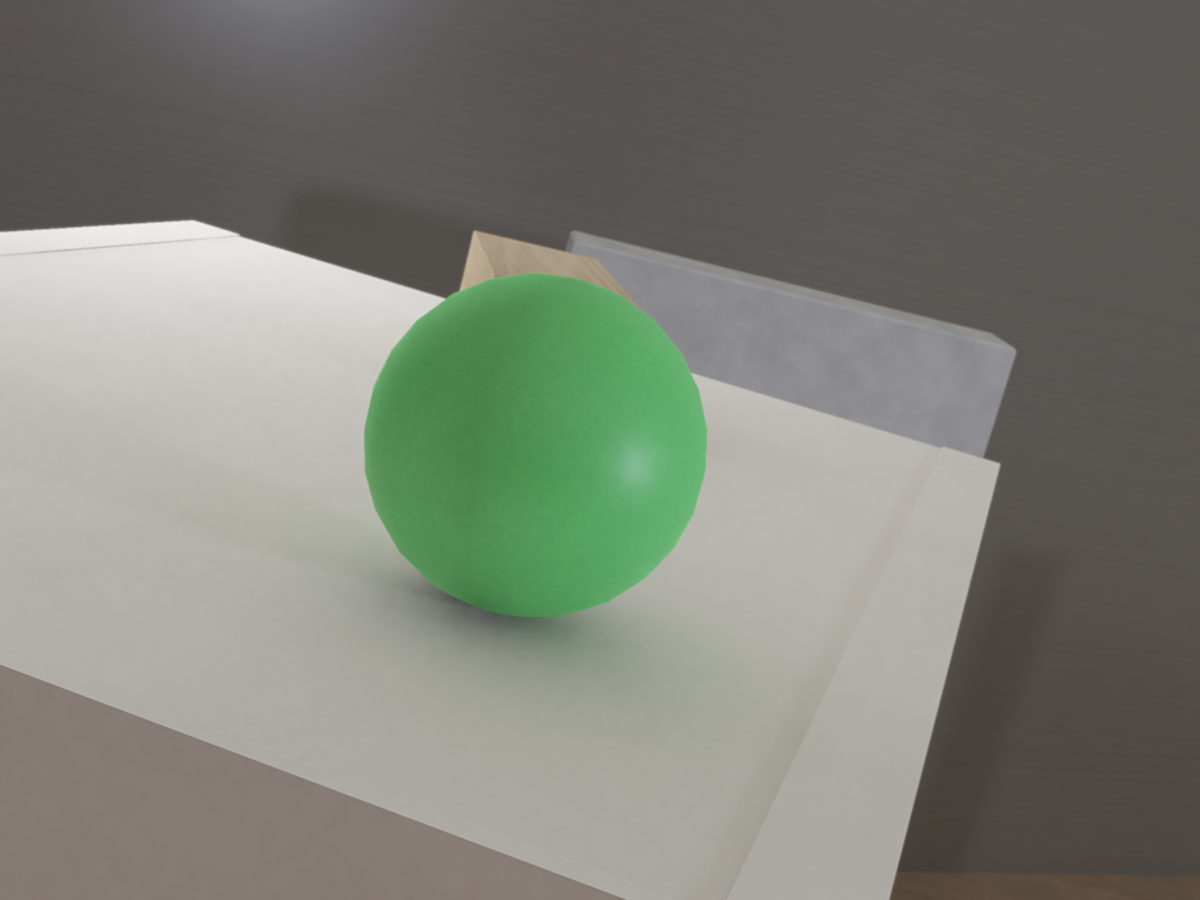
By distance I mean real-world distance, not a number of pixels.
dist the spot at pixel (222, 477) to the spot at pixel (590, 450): 8 centimetres
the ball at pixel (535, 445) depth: 21 centimetres
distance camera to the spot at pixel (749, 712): 23 centimetres
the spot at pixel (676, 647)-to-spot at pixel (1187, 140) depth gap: 349 centimetres
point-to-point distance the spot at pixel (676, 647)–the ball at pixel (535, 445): 5 centimetres
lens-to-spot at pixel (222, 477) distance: 27 centimetres
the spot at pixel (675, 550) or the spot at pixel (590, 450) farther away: The spot at pixel (675, 550)
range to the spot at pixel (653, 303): 231 centimetres
